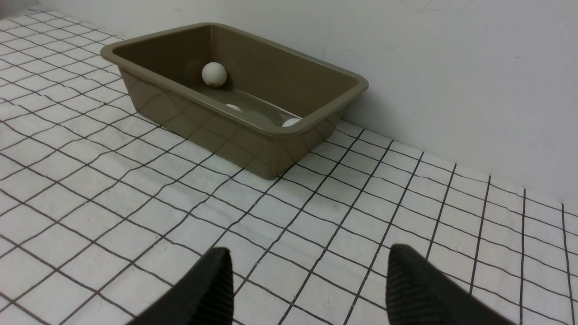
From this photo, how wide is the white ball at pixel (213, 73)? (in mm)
40 mm

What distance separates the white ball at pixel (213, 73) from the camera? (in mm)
659 mm.

